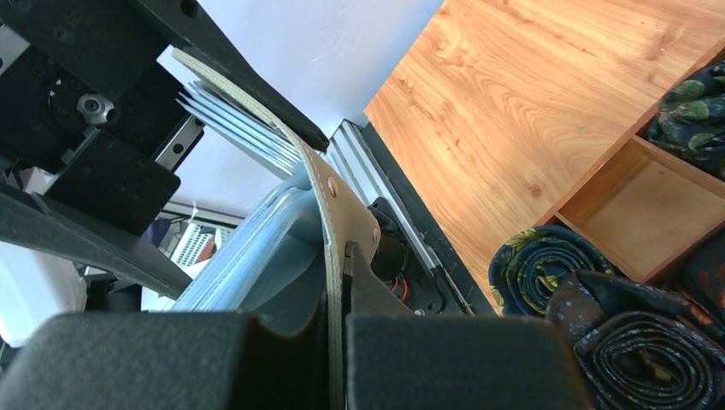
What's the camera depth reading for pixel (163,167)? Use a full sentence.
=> The z-distance from the camera to pixel (163,167) is 7.5 inches.
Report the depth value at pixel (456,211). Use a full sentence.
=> From the lens, pixel (456,211) is about 18.1 inches away.
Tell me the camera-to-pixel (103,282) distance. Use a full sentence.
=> Pixel (103,282) is at a depth of 16.1 inches.
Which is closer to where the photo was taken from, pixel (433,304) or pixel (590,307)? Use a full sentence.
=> Of pixel (433,304) and pixel (590,307), the camera is closer to pixel (590,307).
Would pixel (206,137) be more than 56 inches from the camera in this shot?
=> No.
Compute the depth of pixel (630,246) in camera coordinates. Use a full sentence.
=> Looking through the camera, pixel (630,246) is about 12.2 inches away.
